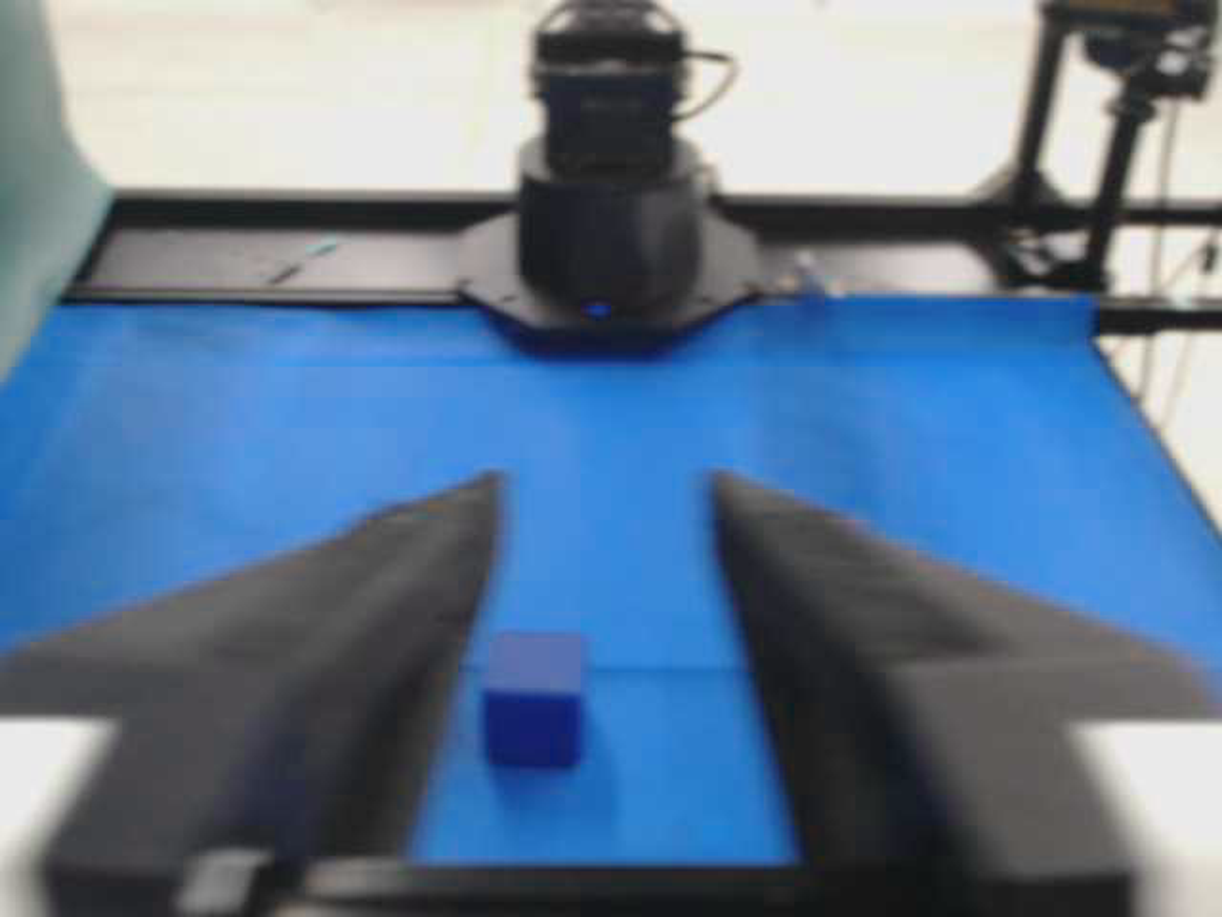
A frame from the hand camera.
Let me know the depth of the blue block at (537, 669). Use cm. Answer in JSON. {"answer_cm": 48.9}
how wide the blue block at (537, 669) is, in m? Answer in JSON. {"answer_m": 0.039}
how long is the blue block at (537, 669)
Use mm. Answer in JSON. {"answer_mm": 54}
